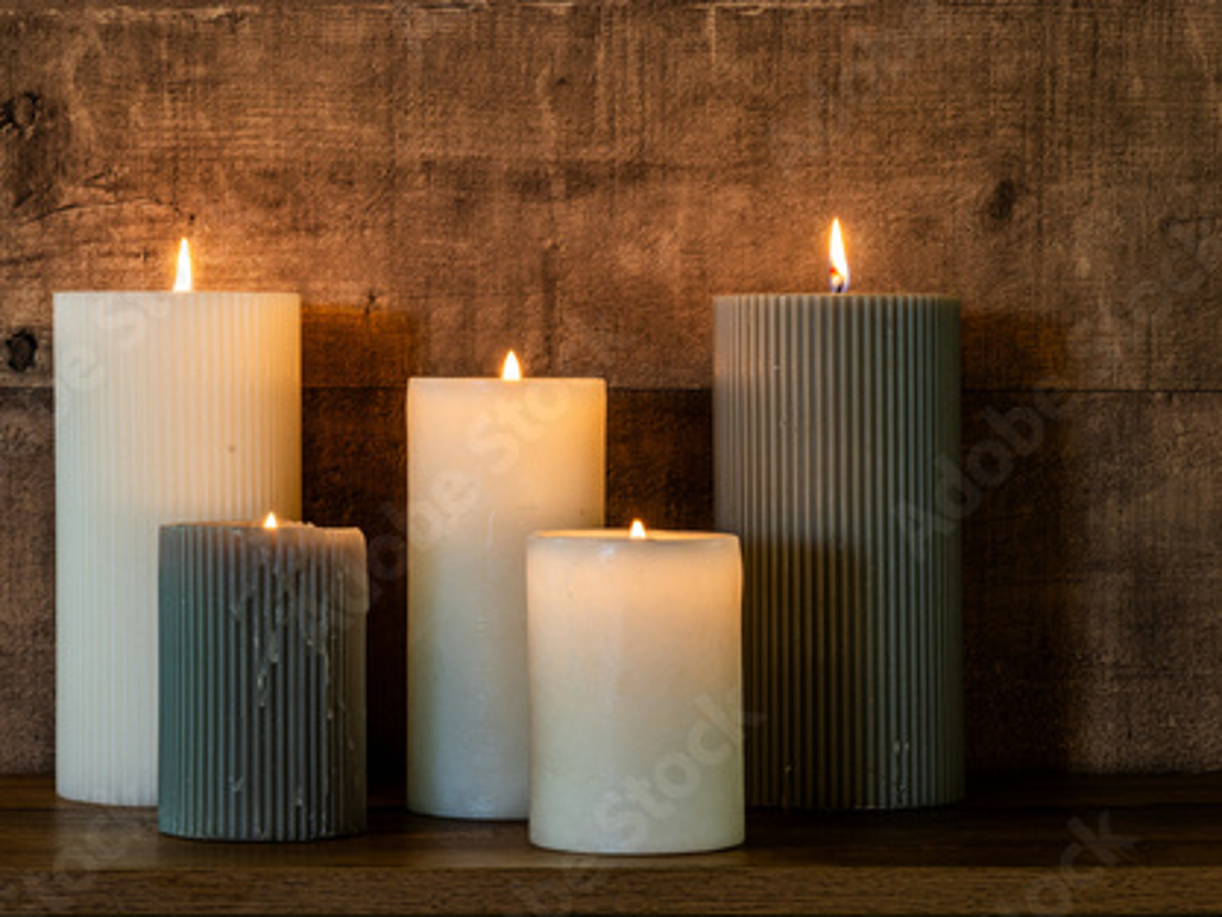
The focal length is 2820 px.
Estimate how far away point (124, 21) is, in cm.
89.4
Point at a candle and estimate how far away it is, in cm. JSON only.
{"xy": [845, 537], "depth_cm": 82.8}
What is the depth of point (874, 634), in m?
0.830
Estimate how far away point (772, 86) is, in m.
0.894
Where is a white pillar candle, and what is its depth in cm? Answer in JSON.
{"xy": [142, 476], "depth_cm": 83.7}
